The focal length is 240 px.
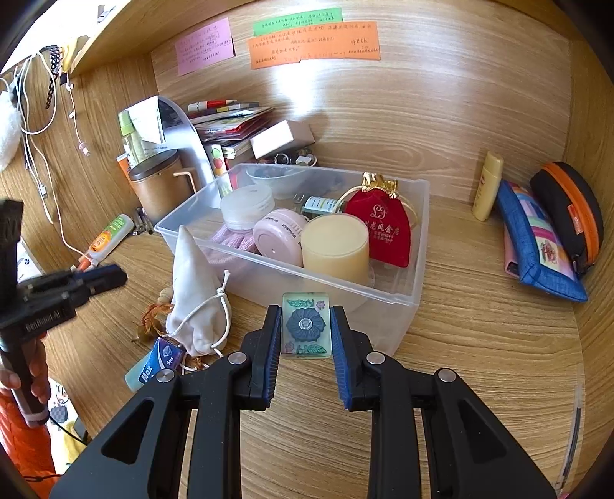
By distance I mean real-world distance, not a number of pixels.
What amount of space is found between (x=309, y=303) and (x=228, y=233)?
0.192 meters

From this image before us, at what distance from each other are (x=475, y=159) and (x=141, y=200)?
1.699 feet

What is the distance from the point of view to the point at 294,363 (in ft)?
0.583

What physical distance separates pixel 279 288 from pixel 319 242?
0.046m

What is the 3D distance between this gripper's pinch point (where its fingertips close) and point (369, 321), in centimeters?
5.0

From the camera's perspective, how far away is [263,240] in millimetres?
227

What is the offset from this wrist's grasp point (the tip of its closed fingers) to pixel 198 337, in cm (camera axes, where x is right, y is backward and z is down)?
(-8.0, -3.0, 2.6)

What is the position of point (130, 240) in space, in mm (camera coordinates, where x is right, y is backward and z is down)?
(-311, -346, -25)

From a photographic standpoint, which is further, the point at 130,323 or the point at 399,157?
the point at 399,157

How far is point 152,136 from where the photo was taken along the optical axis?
0.840 feet

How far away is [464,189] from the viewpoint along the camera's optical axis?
11.98 inches

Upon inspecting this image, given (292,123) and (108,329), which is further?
(292,123)

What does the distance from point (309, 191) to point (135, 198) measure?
1.273 feet

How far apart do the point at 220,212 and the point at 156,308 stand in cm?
15.4

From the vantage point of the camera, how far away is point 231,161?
0.322m

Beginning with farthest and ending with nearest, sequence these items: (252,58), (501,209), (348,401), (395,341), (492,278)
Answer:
1. (252,58)
2. (501,209)
3. (492,278)
4. (395,341)
5. (348,401)

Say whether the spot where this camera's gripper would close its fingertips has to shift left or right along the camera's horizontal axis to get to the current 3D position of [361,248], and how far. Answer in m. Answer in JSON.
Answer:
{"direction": "right", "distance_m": 0.041}

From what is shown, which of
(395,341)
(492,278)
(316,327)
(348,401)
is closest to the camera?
(348,401)

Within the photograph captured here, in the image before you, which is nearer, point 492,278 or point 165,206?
point 492,278

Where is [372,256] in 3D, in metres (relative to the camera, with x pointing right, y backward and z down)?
(0.065, -0.217, 0.001)

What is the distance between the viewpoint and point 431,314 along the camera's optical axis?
19.3 cm

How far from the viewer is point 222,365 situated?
0.237ft

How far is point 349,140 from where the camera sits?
0.337 metres

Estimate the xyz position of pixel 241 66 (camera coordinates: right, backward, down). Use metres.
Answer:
(-0.104, -0.300, -0.321)

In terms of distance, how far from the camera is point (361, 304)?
0.464 feet

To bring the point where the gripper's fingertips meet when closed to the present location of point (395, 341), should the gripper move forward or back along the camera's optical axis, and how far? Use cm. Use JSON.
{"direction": "forward", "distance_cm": 2.3}

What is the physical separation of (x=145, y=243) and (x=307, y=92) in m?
0.358
